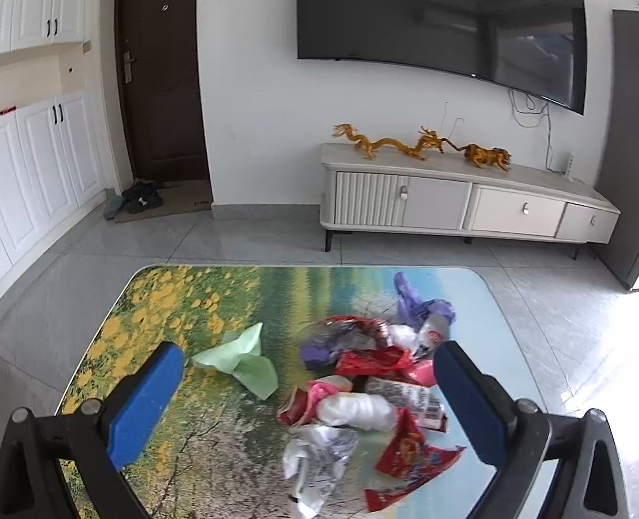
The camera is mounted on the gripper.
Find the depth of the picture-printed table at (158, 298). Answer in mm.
389

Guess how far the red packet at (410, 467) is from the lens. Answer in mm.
185

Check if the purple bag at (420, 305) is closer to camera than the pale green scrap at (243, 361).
no

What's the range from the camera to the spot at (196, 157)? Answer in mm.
1944

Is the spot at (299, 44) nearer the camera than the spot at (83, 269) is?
yes

